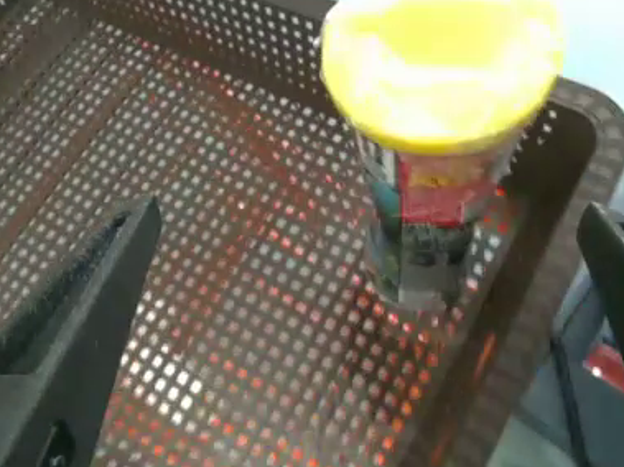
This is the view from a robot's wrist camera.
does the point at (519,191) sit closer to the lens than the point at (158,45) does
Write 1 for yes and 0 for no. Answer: 1
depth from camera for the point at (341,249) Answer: 35.0 centimeters.
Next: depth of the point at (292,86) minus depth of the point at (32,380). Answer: Close to 30.5 centimeters.
